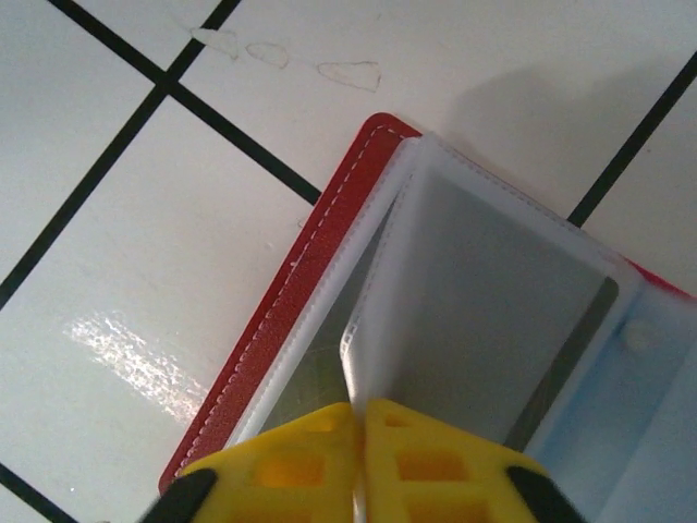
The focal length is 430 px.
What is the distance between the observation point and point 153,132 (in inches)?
4.08

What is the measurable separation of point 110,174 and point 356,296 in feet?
0.218

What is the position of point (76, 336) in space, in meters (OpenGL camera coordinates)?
(-0.066, -0.017, -0.103)

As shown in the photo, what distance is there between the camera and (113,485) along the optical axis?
0.103m

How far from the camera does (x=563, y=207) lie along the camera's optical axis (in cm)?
10.4

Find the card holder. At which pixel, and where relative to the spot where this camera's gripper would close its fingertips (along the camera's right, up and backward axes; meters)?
[285,311], offset (-0.017, 0.024, -0.009)

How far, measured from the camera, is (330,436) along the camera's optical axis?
7.4 cm

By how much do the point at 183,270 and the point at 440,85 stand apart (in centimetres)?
7.7

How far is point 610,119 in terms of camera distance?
104 millimetres

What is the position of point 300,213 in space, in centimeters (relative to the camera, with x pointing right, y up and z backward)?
(-1.2, 1.3, -10.4)

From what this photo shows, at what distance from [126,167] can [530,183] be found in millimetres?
98

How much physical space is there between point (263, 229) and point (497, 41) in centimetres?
7.3

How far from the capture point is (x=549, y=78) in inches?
4.11

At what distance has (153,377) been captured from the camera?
103 millimetres

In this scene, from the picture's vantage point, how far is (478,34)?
10.4 cm
